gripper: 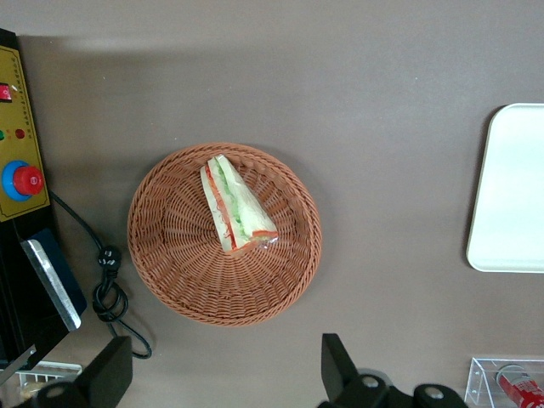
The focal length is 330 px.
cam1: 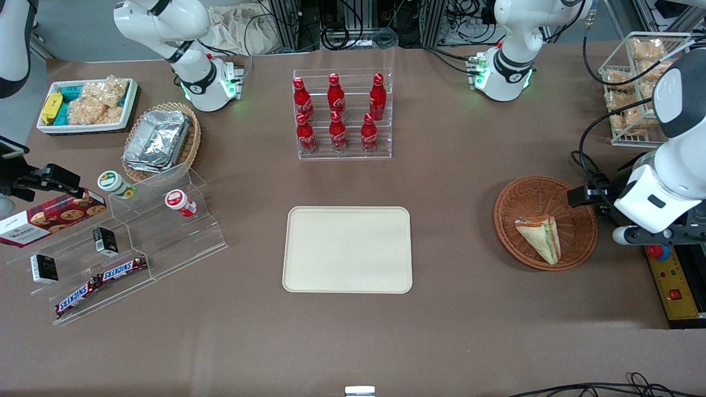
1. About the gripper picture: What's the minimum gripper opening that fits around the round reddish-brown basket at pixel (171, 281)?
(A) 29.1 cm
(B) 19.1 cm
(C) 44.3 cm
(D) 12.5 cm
A
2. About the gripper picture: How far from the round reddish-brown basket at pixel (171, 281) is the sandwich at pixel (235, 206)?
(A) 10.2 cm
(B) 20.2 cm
B
